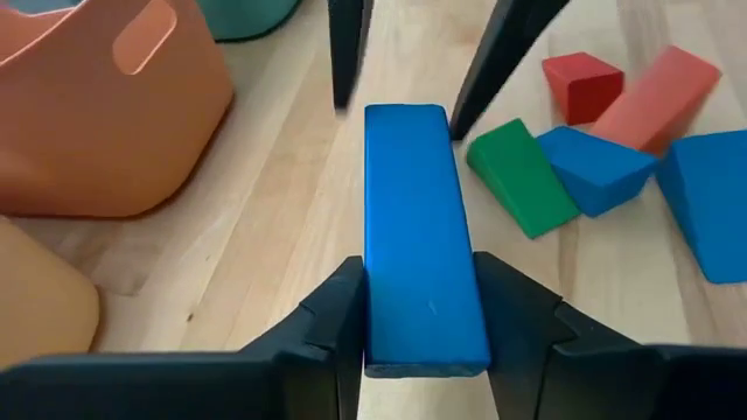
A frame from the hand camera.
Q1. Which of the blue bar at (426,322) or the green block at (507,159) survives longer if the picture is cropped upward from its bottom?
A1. the green block

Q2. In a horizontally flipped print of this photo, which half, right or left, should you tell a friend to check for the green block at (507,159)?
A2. left

